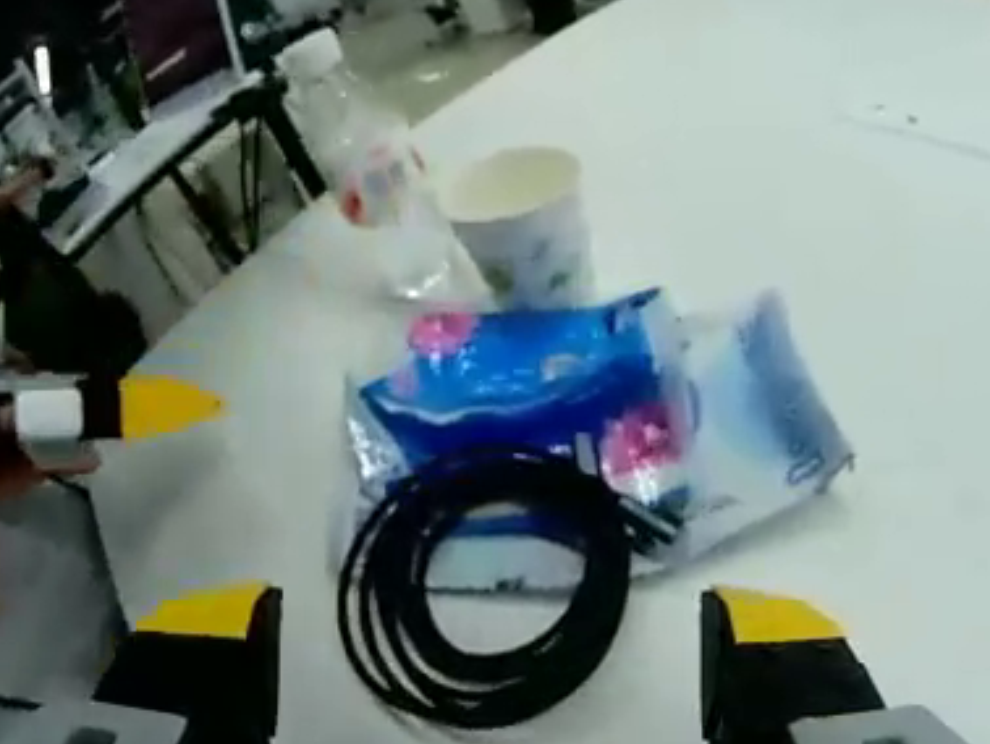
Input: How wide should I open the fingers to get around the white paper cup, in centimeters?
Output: around 6.0 cm
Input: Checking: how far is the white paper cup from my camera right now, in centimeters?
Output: around 25.2 cm
